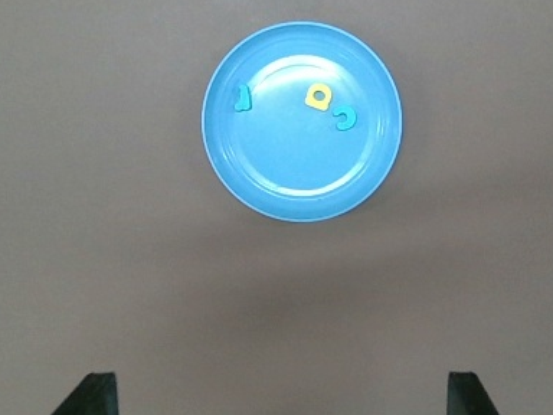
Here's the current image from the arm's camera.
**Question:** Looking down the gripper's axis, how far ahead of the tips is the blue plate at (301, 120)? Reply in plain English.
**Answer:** 41.6cm forward.

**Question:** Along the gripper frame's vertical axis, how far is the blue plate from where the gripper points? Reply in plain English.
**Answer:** Moving 8.0cm up aligns it.

